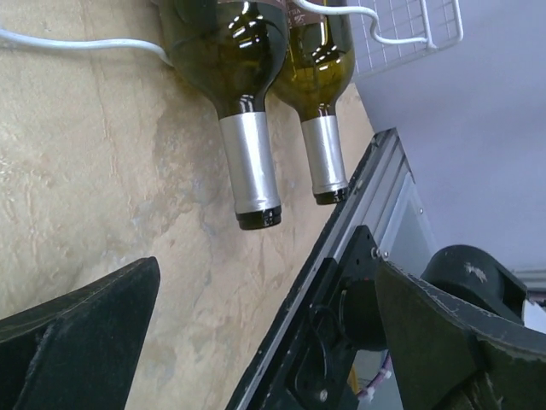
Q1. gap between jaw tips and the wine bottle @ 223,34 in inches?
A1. about 5.0 inches

